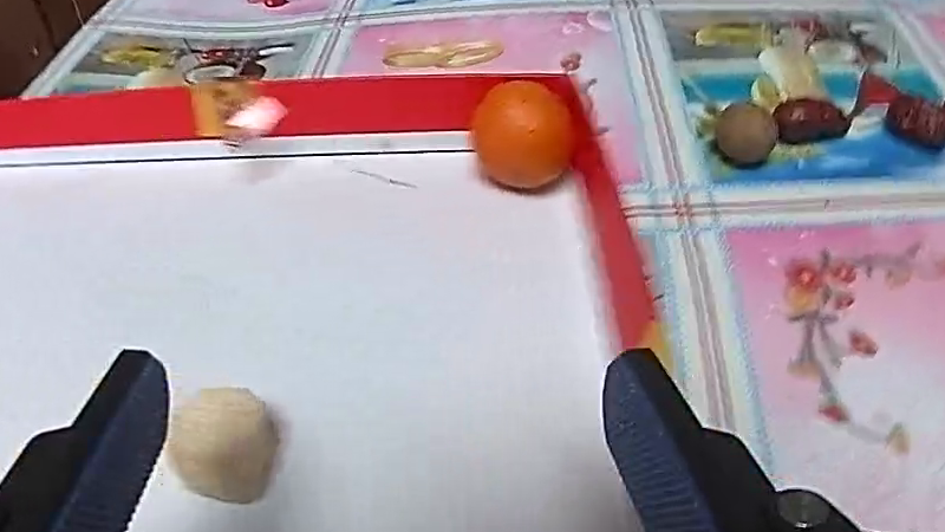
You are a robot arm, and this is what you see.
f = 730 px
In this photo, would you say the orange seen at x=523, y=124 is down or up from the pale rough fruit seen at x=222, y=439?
up
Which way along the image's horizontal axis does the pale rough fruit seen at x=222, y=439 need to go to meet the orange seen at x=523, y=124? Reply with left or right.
right
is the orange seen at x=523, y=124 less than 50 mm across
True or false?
true
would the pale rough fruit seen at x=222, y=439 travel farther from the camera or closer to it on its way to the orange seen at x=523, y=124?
farther
